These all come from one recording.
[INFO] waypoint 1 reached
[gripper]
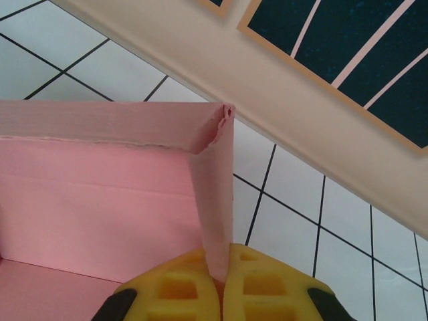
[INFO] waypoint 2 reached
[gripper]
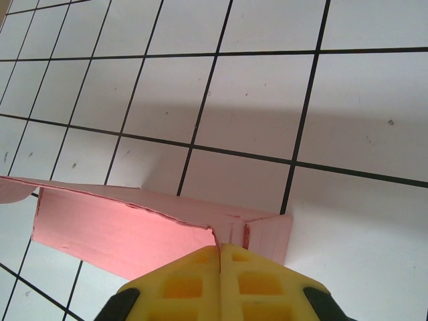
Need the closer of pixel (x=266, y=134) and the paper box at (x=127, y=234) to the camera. paper box at (x=127, y=234)
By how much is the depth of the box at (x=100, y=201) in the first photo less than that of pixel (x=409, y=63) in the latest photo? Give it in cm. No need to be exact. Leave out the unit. 6
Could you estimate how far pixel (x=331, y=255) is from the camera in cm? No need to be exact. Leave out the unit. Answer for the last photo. 19
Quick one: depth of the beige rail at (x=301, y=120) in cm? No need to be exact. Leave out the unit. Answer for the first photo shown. 42
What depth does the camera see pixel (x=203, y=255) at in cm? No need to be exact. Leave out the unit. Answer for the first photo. 8
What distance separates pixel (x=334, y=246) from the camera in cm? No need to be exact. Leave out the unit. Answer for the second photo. 19
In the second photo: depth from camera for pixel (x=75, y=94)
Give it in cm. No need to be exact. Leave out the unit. 36
